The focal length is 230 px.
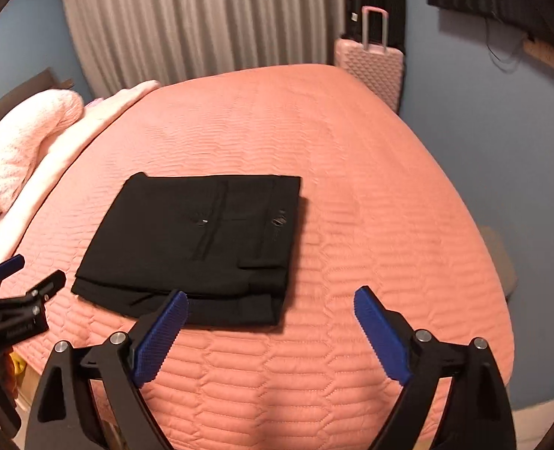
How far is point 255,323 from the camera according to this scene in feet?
0.716

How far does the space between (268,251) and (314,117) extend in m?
0.432

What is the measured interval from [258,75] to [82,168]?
32.56 inches

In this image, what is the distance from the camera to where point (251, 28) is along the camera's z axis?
1113 mm

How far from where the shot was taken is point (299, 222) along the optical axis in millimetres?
313

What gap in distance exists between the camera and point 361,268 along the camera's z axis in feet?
0.857

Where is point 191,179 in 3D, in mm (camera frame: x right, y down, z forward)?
(-140, -75, 353)

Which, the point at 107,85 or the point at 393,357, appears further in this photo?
the point at 107,85

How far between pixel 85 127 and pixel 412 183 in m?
1.172

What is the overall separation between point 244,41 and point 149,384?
70.07 inches

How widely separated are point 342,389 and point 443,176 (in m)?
0.432

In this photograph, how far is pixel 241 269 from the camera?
0.245 meters

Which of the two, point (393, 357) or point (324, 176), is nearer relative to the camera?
point (393, 357)

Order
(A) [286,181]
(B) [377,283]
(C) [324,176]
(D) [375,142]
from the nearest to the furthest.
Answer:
(B) [377,283] → (A) [286,181] → (C) [324,176] → (D) [375,142]

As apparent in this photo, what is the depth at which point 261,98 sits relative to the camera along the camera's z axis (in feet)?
2.169

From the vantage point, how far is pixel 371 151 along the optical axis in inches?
16.78

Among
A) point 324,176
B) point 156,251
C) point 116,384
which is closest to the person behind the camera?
point 116,384

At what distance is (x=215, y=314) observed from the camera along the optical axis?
8.81 inches

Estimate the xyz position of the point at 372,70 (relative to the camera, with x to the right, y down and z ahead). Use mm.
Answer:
(582, -921, 1056)

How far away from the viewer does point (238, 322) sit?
0.717 ft

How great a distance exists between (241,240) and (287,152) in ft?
0.776

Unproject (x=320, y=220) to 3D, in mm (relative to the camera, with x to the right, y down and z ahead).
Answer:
(60, -6, 314)

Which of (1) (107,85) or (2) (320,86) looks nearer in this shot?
(2) (320,86)
